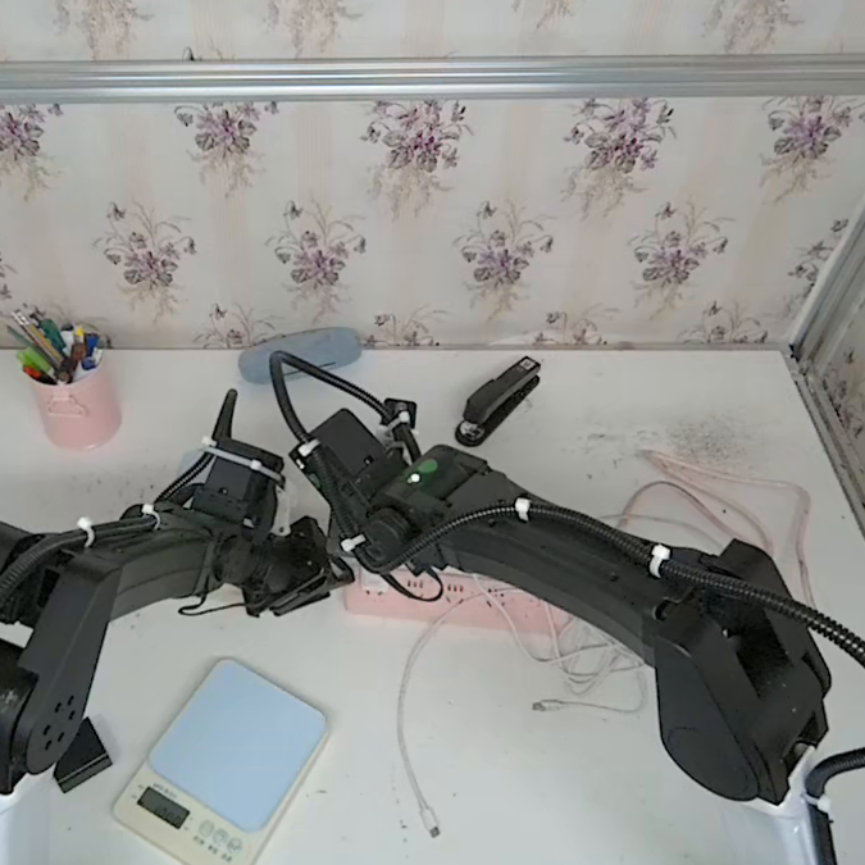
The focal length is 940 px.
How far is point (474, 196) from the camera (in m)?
1.101
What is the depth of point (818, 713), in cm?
55.8
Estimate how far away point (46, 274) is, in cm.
116.1
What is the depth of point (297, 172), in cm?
107.6
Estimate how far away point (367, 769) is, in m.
0.874
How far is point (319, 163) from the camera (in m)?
1.070
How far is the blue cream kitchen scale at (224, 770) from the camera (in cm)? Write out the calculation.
Edge pixels: (160, 734), (288, 807)
Physical size ≈ 13.6 cm
Apparent size = √((288 − 160)² + (807 − 734)²) = 147 px
Depth = focal length × physical size ÷ apparent size = 940 × 13.6 ÷ 147 = 87.0 cm
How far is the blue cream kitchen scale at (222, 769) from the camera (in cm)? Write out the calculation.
Edge pixels: (171, 859), (273, 679)
Physical size ≈ 17.8 cm
Apparent size = √((273 − 171)² + (859 − 679)²) = 207 px
Depth = focal length × physical size ÷ apparent size = 940 × 17.8 ÷ 207 = 80.8 cm
